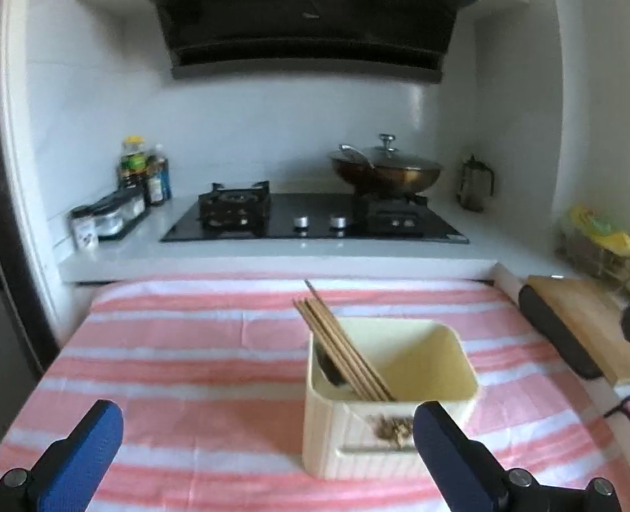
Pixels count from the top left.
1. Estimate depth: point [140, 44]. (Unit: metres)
0.955m
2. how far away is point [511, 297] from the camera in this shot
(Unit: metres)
0.656m
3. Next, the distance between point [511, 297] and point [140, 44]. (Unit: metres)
1.356m
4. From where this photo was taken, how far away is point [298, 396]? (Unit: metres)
0.417m
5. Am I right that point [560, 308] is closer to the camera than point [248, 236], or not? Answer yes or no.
Yes
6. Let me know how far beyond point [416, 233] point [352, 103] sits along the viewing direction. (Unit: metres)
0.291m
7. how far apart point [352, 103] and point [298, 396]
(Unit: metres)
1.020m
